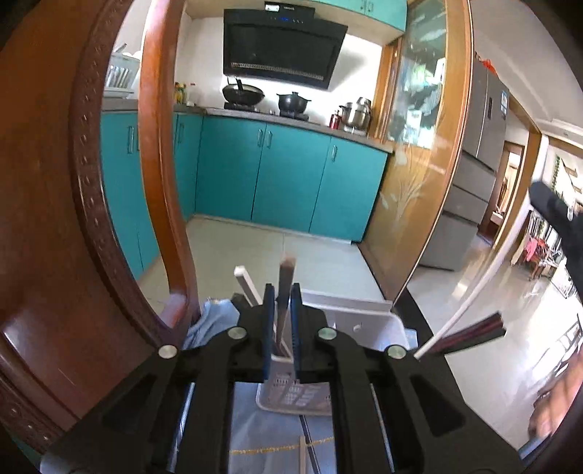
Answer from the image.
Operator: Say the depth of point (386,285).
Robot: 1.34 meters
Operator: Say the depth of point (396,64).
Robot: 1.56 meters
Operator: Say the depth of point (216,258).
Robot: 1.38 meters
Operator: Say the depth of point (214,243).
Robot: 1.53 meters
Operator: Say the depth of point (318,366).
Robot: 0.07 meters
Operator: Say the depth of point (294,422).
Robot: 0.23 meters
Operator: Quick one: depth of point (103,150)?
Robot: 0.52 meters
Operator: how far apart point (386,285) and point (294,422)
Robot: 1.30 meters
